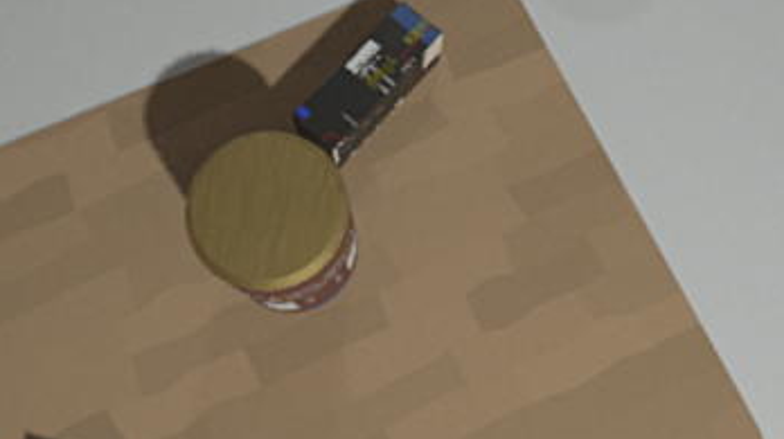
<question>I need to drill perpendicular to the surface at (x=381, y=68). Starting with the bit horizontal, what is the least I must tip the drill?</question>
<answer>90°</answer>
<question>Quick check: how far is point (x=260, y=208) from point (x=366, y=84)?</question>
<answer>0.120 m</answer>
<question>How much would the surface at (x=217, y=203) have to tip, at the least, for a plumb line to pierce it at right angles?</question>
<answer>0°</answer>
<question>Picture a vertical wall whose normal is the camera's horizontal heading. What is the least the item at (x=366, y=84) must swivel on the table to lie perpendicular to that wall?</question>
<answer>39°</answer>
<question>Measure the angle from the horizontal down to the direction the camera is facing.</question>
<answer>78°</answer>
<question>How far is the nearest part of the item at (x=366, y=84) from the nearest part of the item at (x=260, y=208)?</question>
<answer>0.017 m</answer>
